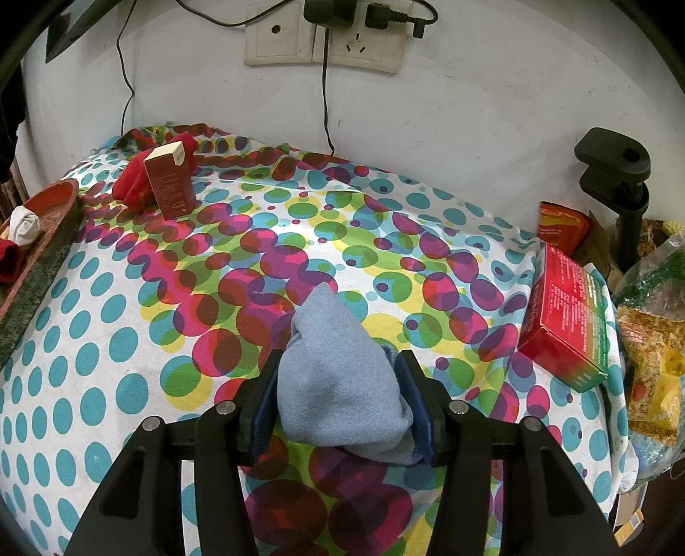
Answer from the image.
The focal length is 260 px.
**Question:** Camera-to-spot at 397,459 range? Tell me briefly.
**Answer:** Estimated at 92 millimetres.

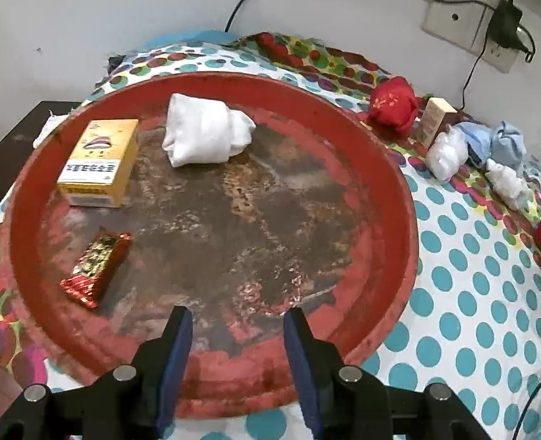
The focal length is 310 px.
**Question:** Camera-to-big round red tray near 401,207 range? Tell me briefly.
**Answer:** Estimated at 231 millimetres.

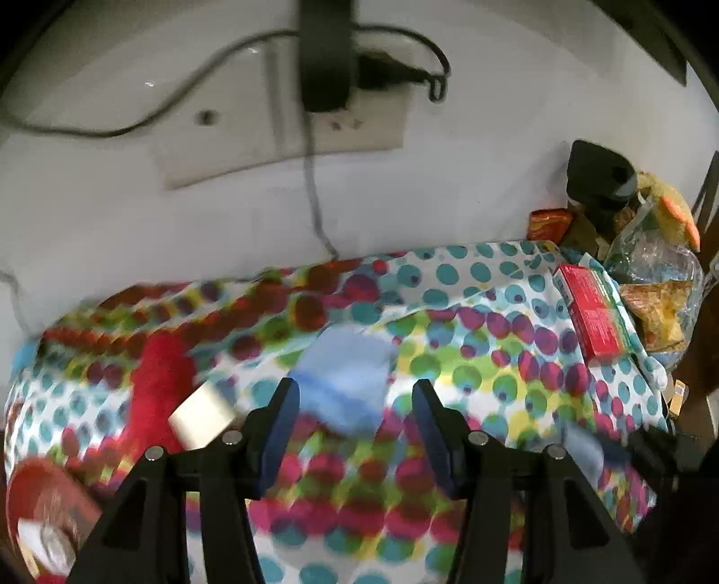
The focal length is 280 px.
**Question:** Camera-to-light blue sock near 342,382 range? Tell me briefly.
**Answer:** Estimated at 144 millimetres.

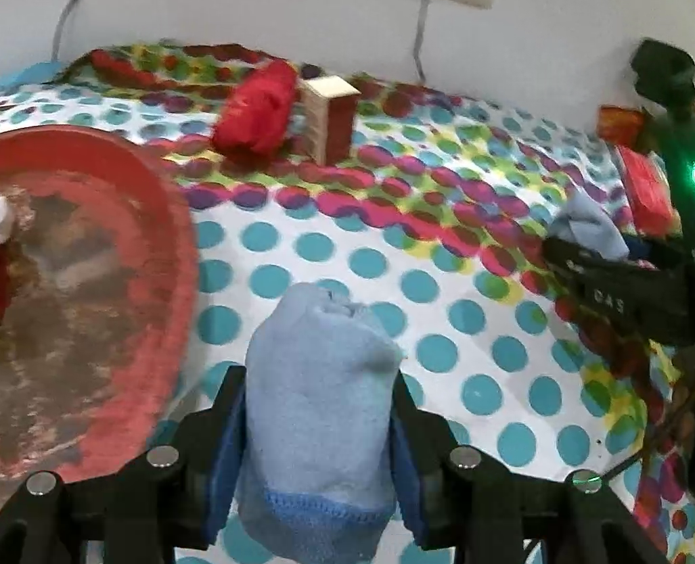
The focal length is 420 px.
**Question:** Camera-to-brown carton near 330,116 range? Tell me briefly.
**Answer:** Estimated at 271 millimetres.

